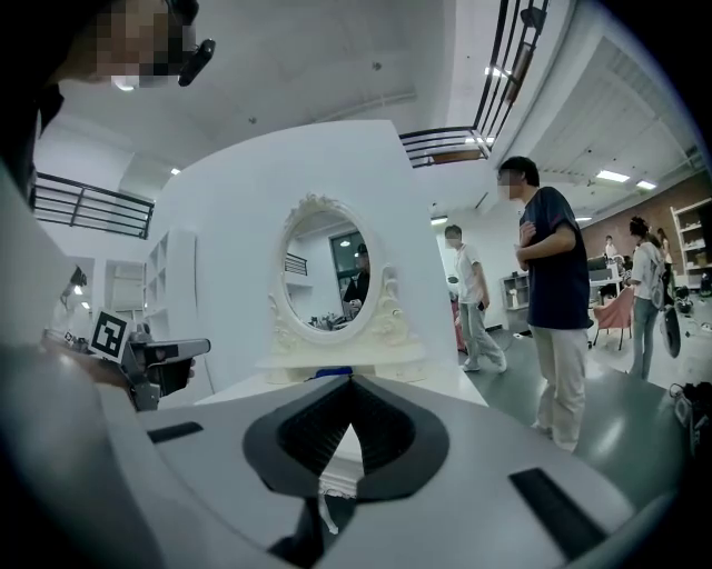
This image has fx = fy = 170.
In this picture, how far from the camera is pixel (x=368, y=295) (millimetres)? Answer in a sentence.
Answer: The range from the camera to pixel (x=368, y=295) is 676mm.
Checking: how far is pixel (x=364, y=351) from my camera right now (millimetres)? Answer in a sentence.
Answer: The distance between the lens and pixel (x=364, y=351) is 662mm.
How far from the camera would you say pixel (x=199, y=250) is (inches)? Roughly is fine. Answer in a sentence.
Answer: Looking through the camera, pixel (x=199, y=250) is about 43in away.
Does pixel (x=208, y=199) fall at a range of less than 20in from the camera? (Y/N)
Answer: N
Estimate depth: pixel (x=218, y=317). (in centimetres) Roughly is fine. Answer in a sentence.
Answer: The depth of pixel (x=218, y=317) is 100cm.
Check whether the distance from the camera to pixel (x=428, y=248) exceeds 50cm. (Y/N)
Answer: Y
